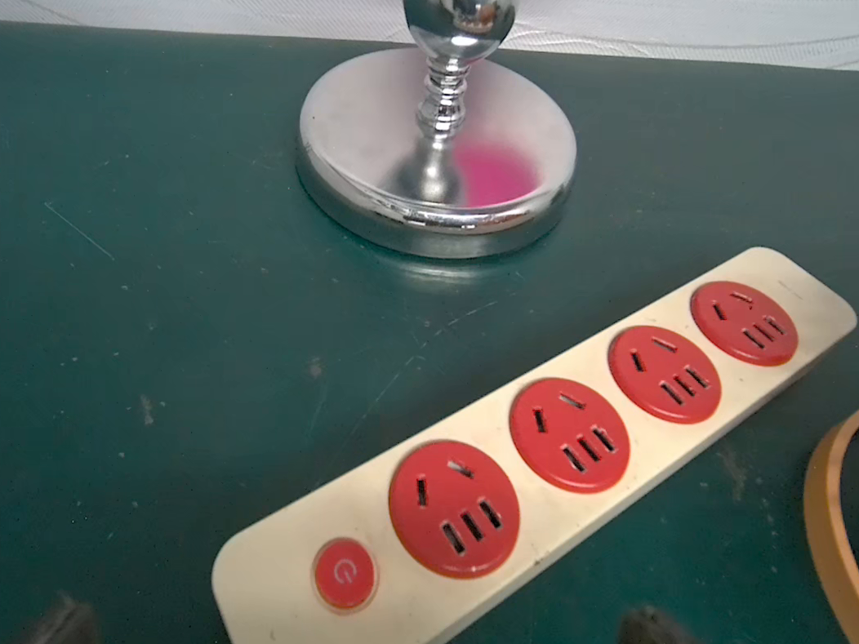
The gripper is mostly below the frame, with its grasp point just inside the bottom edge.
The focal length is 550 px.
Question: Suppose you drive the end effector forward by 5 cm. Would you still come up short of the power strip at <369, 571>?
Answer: No

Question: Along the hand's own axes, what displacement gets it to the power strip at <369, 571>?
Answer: 0.3 cm to the right, 2.6 cm down, 3.5 cm forward

